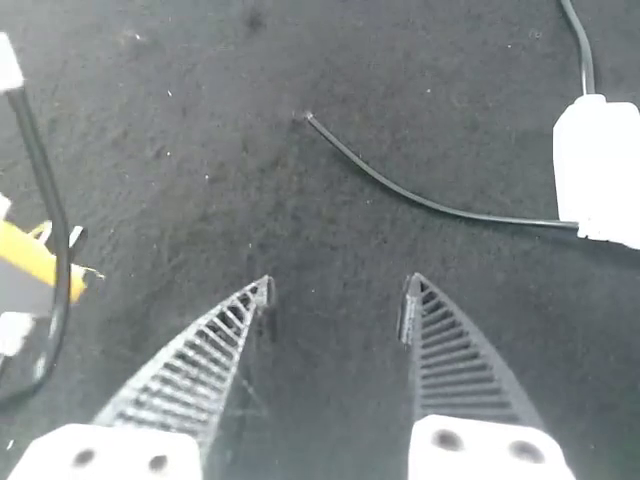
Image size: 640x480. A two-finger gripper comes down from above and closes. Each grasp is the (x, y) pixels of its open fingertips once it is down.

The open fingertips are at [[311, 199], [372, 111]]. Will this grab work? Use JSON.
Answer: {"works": true}

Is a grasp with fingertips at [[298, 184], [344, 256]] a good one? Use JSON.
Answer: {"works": false, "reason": "misses"}

